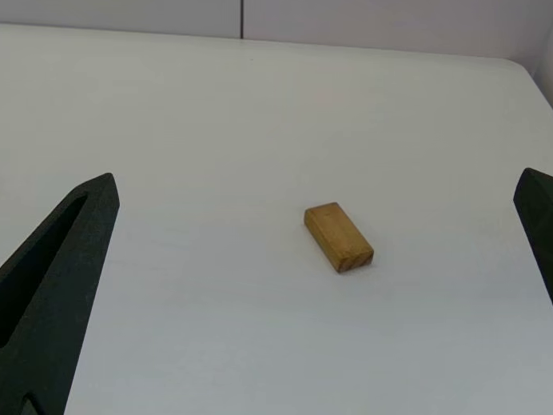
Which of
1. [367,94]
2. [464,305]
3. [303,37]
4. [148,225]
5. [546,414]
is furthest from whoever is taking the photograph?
[303,37]

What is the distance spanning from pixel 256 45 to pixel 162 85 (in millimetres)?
157

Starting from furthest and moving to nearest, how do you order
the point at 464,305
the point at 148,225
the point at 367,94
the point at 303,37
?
1. the point at 303,37
2. the point at 367,94
3. the point at 148,225
4. the point at 464,305

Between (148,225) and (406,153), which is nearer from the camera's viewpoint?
(148,225)

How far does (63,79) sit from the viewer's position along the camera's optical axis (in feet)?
1.88

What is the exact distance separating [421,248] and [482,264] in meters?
0.04

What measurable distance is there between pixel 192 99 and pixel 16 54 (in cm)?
24.6

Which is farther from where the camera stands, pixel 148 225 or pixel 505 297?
pixel 148 225

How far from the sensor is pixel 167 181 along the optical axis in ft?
1.43

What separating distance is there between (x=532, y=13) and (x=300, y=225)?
42.4 centimetres

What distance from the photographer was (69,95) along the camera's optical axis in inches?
21.40

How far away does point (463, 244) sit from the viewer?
1.294 feet

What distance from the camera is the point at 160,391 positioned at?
0.28 meters

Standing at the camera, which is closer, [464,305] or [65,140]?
[464,305]

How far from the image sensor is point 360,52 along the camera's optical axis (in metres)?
0.67

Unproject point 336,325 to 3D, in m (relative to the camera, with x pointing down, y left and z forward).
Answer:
(0.075, -0.038, 0.327)

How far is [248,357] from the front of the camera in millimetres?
306

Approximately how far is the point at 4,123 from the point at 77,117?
0.223 feet

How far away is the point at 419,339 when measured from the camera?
12.71 inches

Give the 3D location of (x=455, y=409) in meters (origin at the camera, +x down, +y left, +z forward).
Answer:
(0.112, -0.100, 0.287)

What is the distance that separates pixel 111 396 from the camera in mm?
282

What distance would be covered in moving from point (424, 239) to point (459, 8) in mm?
348

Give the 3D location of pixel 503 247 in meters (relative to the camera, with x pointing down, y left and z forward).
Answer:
(0.030, -0.172, 0.393)
